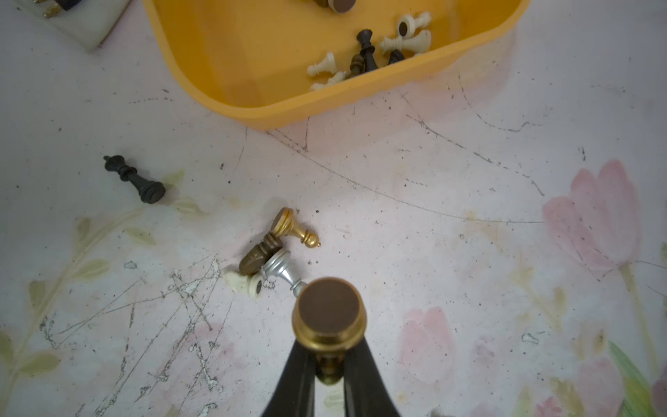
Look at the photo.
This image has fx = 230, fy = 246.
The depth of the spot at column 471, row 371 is 0.216 m.
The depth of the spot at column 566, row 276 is 0.225 m.
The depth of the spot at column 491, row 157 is 0.219 m.
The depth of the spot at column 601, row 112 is 0.230 m.
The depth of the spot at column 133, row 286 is 0.190 m.
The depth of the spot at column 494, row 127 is 0.220 m.
